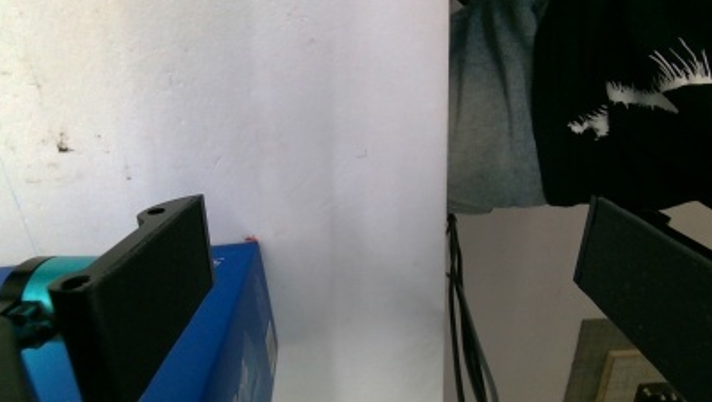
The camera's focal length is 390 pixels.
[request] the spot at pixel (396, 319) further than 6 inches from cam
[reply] yes
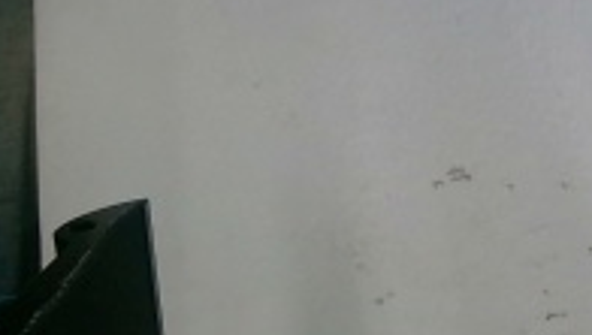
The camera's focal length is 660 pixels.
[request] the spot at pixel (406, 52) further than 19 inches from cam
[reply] no
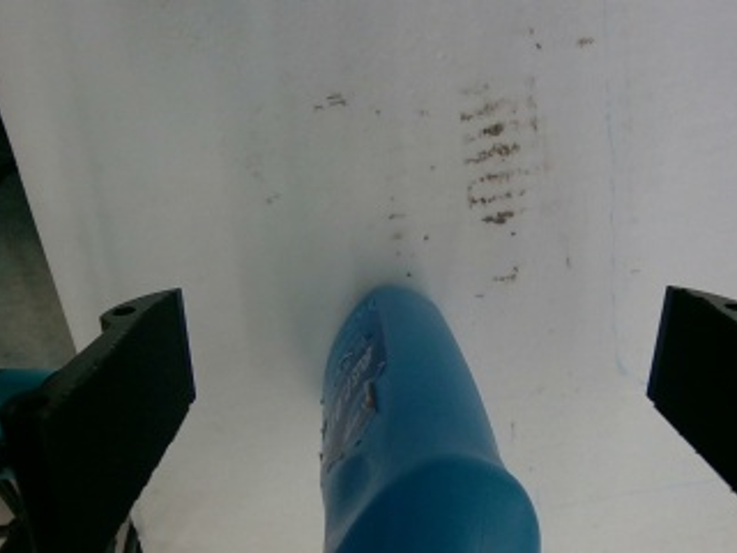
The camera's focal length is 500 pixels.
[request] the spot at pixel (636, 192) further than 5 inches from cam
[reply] yes
